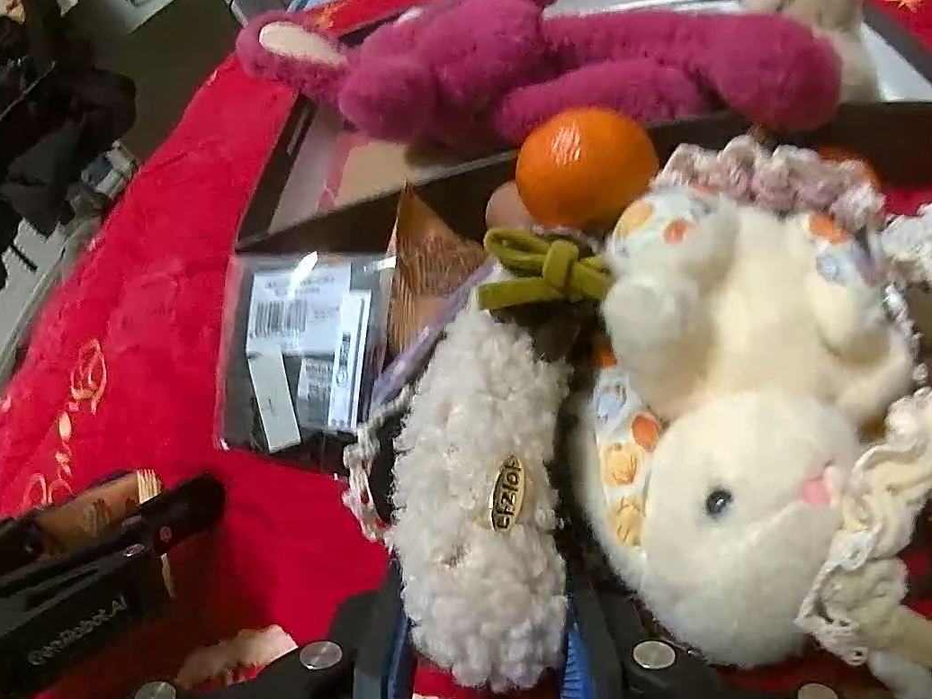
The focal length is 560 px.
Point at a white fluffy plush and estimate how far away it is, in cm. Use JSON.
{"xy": [484, 599], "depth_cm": 8.9}
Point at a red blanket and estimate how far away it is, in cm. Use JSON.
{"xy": [49, 436], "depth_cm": 26.6}
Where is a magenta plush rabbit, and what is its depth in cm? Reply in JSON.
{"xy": [469, 71], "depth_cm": 19.2}
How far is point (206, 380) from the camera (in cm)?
22.4
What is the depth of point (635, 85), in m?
0.170
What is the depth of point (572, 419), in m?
0.124
